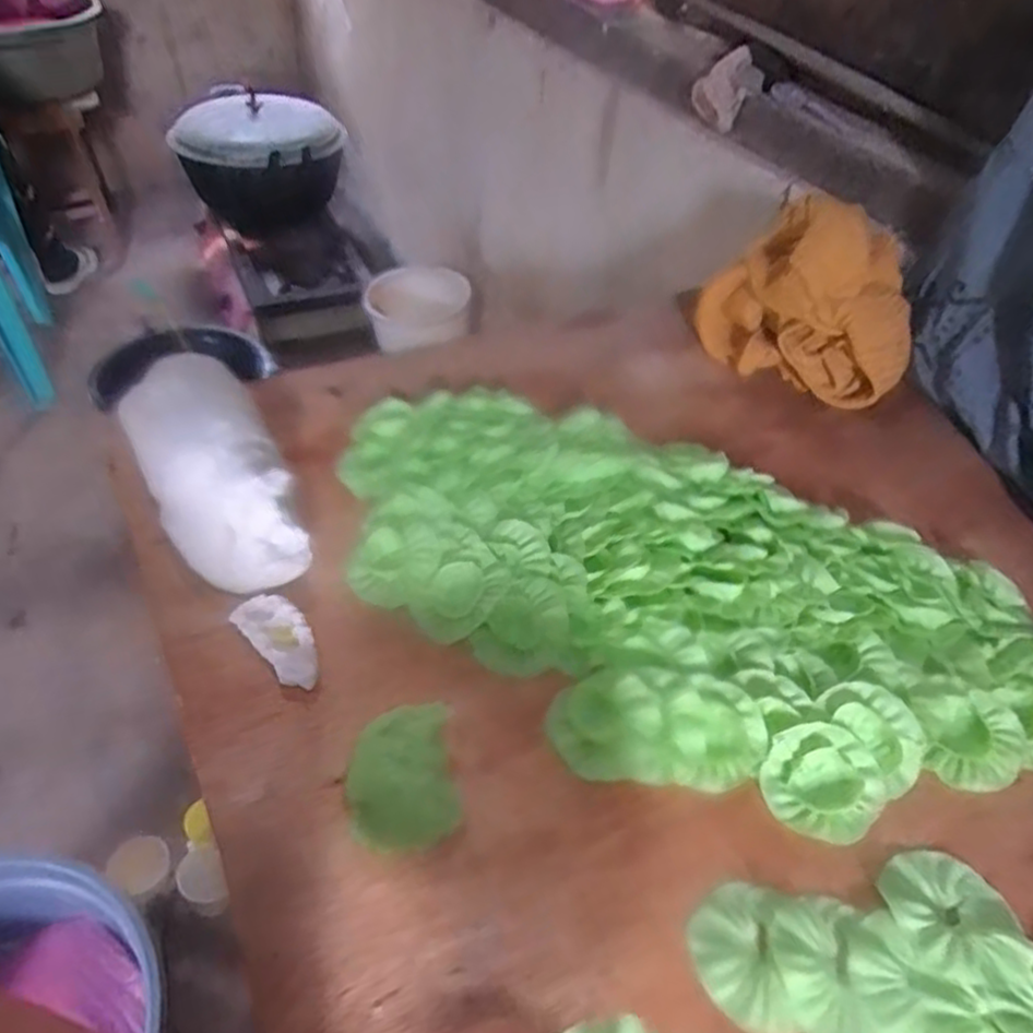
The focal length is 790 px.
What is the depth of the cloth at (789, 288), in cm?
75.8
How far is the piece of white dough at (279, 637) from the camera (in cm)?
53.0
